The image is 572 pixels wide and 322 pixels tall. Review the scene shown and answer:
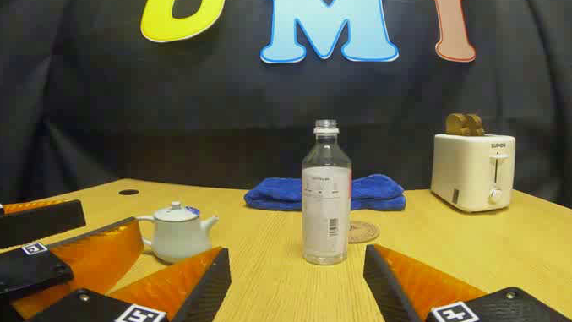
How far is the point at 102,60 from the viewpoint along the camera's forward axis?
63.8 centimetres

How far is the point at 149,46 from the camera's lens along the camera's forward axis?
0.65 metres

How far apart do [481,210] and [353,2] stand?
0.64 meters

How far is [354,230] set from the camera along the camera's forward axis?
40.5 centimetres

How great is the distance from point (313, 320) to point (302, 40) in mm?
640

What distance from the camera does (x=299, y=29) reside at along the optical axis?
1.978ft

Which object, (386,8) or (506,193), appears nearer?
(506,193)

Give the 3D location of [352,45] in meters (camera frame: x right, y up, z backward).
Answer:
(0.165, 0.321, -0.592)

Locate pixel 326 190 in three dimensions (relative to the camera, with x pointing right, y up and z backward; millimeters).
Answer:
(44, -37, -290)

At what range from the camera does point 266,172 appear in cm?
67.5

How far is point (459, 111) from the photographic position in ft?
1.97

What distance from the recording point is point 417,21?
1.894 feet

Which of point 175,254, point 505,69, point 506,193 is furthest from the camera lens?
point 505,69

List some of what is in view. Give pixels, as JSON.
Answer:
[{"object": "table", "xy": [530, 264]}]

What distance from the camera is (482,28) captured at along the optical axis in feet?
1.83

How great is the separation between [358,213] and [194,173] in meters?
0.45

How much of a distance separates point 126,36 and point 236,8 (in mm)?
369

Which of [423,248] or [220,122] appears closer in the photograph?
[423,248]
